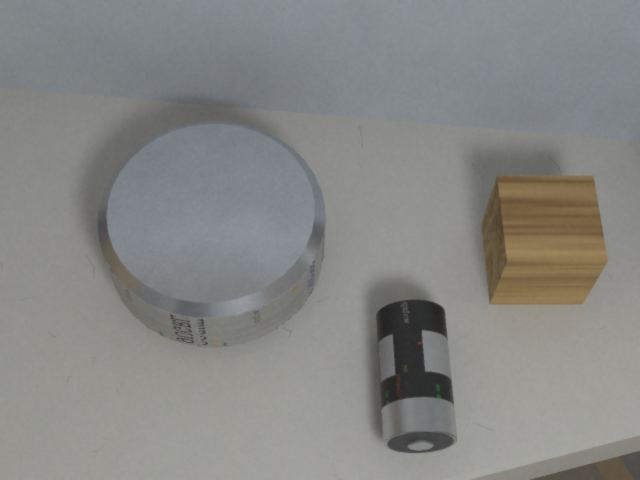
1. i need the depth for the battery at (415, 377)
Use centimetres. No need to be exact. Tell me briefly.
35 cm, roughly.
2. how far away is the battery at (415, 377) from the can at (213, 233)
Use centimetres. No need to be exact. Tell me briefly.
Close to 9 cm.
3. Which object, the can at (213, 233) or point (623, 177), has more distance to the camera? Tell me briefly.
My answer is point (623, 177).
